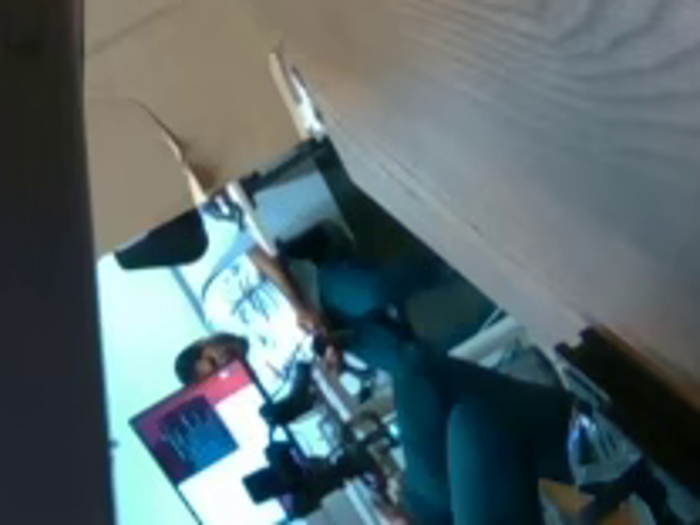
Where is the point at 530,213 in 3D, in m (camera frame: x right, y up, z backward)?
(0.078, 0.021, -0.539)

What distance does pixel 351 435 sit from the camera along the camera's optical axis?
3521 millimetres

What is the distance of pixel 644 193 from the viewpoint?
0.41m

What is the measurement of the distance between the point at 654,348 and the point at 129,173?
0.54 m

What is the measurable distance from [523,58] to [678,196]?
8.4 cm

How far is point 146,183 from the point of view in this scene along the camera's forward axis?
936 mm

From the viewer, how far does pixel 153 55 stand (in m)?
0.90

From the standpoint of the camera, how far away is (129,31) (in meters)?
0.89

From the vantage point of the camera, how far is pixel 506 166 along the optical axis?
0.53 metres

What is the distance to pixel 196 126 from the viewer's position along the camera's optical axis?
0.94m

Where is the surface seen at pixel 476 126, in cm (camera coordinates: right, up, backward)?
(5.4, 6.2, -54.0)

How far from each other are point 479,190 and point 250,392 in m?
3.43

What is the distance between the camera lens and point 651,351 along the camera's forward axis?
0.50 meters

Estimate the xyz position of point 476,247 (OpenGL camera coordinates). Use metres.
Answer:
(0.068, 0.008, -0.670)

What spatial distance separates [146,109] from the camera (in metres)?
0.92
